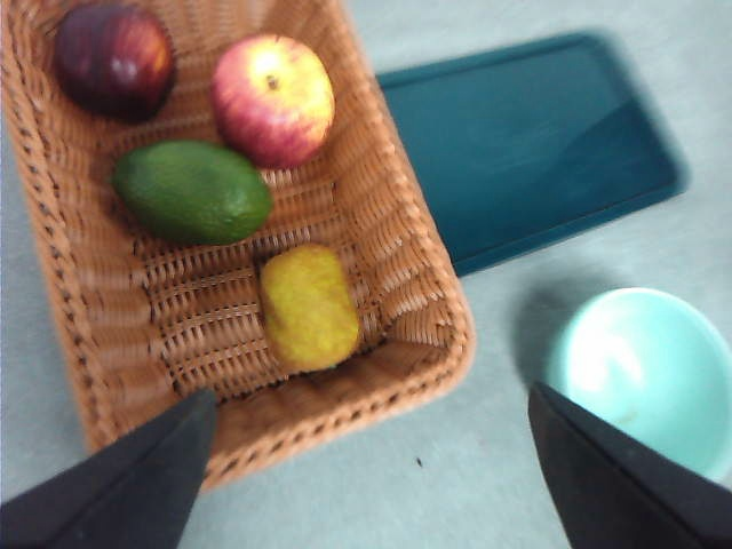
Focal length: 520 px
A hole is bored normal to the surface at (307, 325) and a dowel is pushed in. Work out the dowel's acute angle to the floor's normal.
19 deg.
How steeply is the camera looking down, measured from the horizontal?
70 deg.
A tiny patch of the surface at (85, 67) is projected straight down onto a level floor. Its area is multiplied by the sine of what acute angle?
44 deg.
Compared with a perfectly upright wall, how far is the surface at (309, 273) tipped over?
75 deg.
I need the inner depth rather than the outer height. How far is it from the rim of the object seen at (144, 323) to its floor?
5 centimetres.
